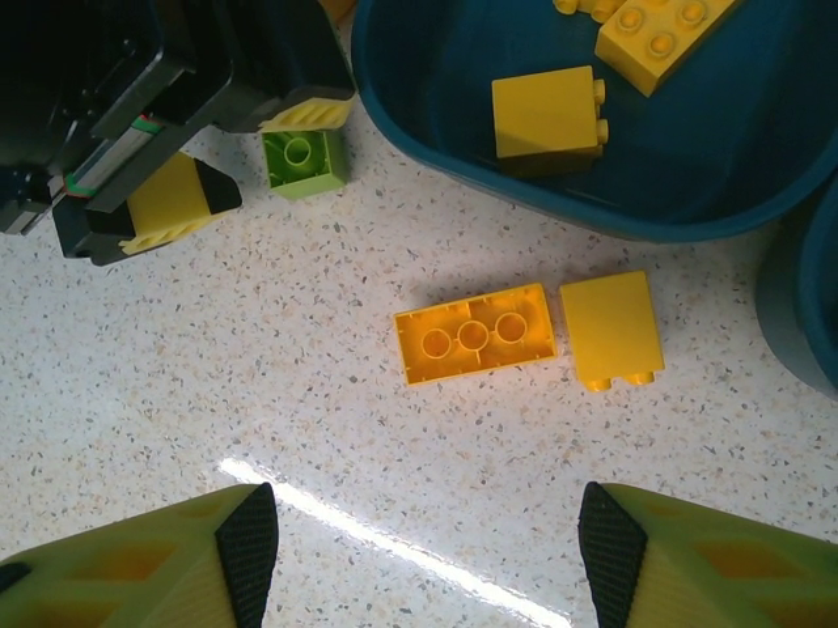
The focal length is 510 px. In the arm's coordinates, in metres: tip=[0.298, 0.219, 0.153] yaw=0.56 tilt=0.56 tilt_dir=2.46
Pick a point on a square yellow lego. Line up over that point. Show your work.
Square yellow lego: at (612, 327)
Spot straight below the gripper: (490, 416)
Error right in the picture ≈ 0.049 m
Error up in the picture ≈ 0.037 m
Picture right, in the arm's axes = (cos(yaw), sin(yaw)) = (cos(0.56), sin(0.56)) = (0.847, 0.531)
Picture up, in the arm's axes = (-sin(yaw), cos(yaw)) = (-0.531, 0.847)
Move = error right · picture right + error up · picture up = 0.049 · (0.847, 0.531) + 0.037 · (-0.531, 0.847) = (0.022, 0.057) m
New position = tip + move = (0.298, 0.219) + (0.022, 0.057) = (0.320, 0.276) m
Length of the move = √(0.022² + 0.057²) = 0.061 m
Lined up already (within 0.02 m)? 0.061 ≥ 0.02, so no
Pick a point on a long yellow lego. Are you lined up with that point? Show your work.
Long yellow lego: at (475, 334)
Spot straight below the gripper: (490, 416)
Error right in the picture ≈ -0.003 m
Error up in the picture ≈ 0.036 m
Picture right, in the arm's axes = (cos(yaw), sin(yaw)) = (cos(0.56), sin(0.56)) = (0.847, 0.531)
Picture up, in the arm's axes = (-sin(yaw), cos(yaw)) = (-0.531, 0.847)
Move = error right · picture right + error up · picture up = -0.003 · (0.847, 0.531) + 0.036 · (-0.531, 0.847) = (-0.022, 0.029) m
New position = tip + move = (0.298, 0.219) + (-0.022, 0.029) = (0.276, 0.248) m
Length of the move = √((-0.022)² + 0.029²) = 0.036 m
Lined up (within 0.02 m)? 0.036 ≥ 0.02, so no
